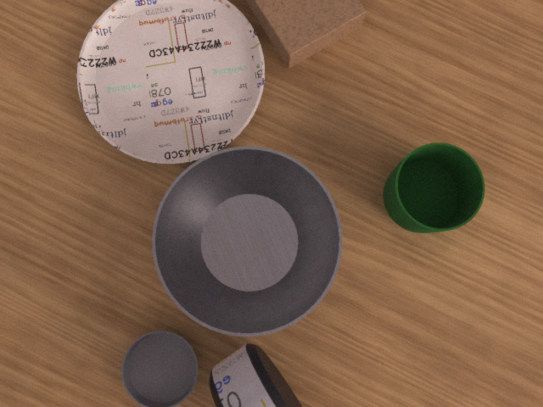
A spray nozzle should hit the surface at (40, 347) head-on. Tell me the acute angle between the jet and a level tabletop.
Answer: about 90°
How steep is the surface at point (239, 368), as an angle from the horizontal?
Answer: about 57°
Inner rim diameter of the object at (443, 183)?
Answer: about 2.2 inches
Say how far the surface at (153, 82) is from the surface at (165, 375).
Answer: about 8.5 inches
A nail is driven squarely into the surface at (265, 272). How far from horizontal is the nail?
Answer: about 90°
